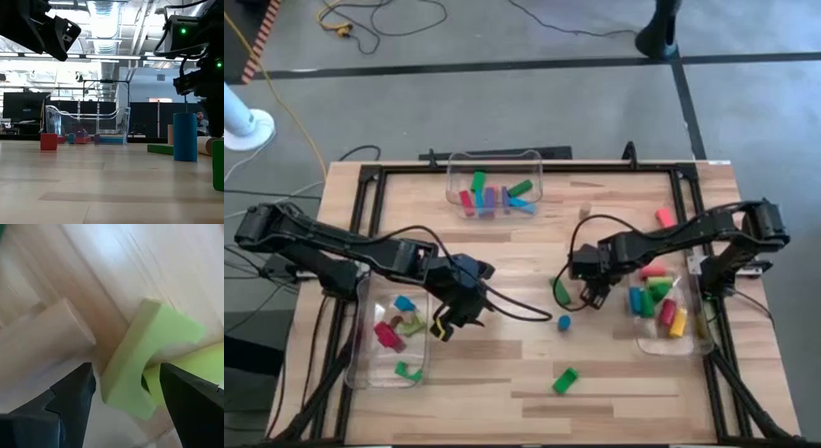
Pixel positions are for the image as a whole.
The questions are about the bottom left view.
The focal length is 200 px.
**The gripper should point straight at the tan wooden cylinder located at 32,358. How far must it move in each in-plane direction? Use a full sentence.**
To line the gripper up with the tan wooden cylinder located at 32,358, it should move 0.050 m to the left and 0.010 m up.

